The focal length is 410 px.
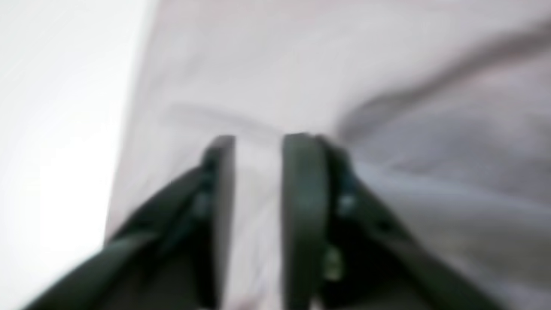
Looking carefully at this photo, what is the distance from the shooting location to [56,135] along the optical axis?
216mm

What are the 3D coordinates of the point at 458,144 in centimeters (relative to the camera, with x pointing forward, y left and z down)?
(19.4, -8.6, -0.5)

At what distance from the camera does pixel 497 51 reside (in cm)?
18.7

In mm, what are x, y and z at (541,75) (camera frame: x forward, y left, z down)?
(187, -120, -36)

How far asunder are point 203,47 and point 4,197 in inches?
5.45

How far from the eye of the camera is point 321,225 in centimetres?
8.9

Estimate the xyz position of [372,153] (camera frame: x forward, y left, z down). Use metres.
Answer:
(0.199, -0.047, 0.000)

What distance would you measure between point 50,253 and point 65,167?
5.0 cm

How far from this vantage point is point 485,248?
0.627 ft

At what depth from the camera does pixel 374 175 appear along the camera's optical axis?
0.197 m

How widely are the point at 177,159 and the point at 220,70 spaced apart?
5.0 centimetres

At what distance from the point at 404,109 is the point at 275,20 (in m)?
0.074

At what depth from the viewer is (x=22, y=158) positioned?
0.719ft

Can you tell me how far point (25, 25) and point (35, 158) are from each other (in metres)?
0.068

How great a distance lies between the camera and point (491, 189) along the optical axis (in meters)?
0.192

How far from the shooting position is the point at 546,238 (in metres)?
0.189

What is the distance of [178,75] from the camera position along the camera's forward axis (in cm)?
20.6

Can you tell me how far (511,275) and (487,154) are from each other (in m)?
0.059
